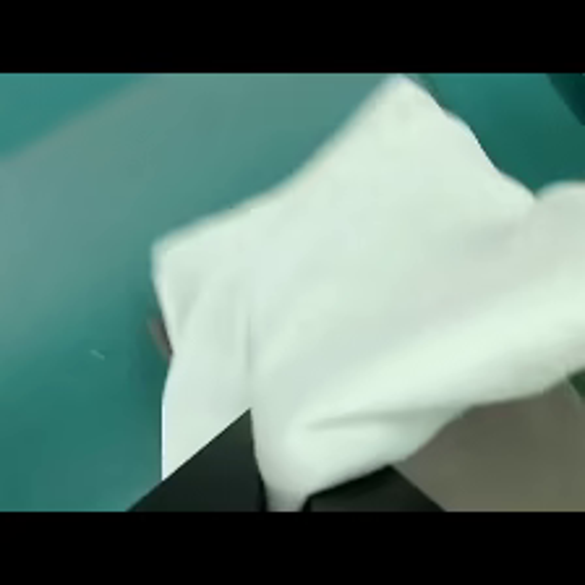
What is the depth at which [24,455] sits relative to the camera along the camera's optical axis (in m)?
0.493

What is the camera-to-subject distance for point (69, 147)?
1.733 ft

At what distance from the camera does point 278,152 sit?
494mm

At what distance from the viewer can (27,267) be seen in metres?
0.525

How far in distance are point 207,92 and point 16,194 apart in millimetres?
190

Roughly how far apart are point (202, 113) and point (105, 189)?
0.107m

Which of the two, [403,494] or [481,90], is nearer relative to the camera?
[403,494]

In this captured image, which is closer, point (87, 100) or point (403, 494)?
point (403, 494)

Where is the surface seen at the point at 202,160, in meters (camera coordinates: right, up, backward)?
(-0.044, 0.141, -0.511)

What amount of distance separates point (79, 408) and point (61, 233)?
15.4 cm

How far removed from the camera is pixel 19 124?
50.4 cm

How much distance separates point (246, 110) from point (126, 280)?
0.583 ft

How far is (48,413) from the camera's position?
19.60 inches

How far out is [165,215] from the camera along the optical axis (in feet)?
1.666

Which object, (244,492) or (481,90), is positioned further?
(481,90)

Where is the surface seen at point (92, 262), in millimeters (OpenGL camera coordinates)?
(-140, 54, -519)

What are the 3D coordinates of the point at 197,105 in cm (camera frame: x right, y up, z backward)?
(-5.0, 19.2, -52.5)

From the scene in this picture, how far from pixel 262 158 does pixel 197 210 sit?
0.228 feet

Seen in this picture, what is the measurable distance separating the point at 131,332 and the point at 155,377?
0.045 m

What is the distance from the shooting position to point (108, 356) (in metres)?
0.496

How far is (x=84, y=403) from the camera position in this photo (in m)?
0.491
